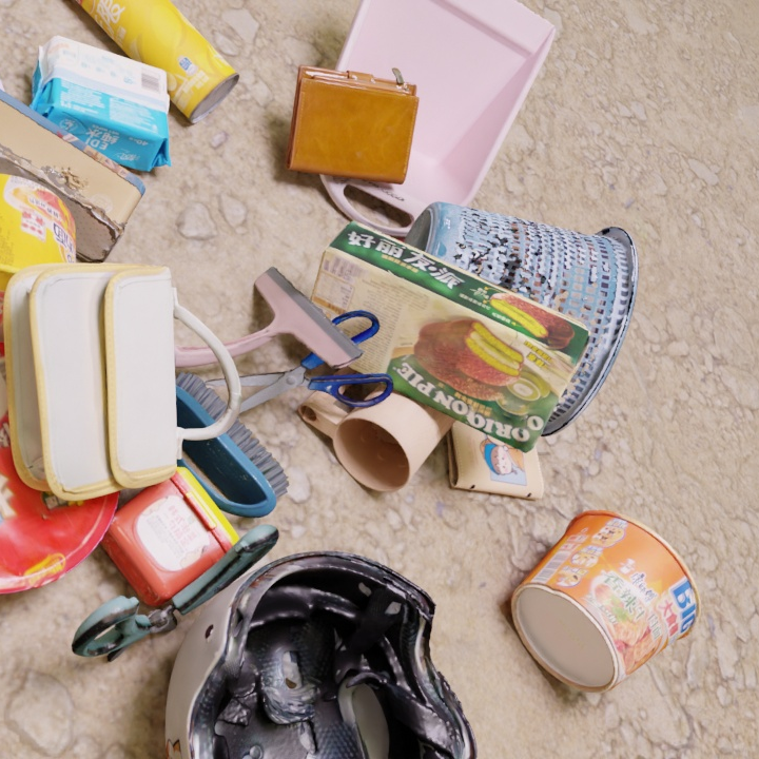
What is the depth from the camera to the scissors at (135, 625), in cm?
69.2
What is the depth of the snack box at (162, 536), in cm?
75.9
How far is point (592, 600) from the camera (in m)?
0.862
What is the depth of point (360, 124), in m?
0.985
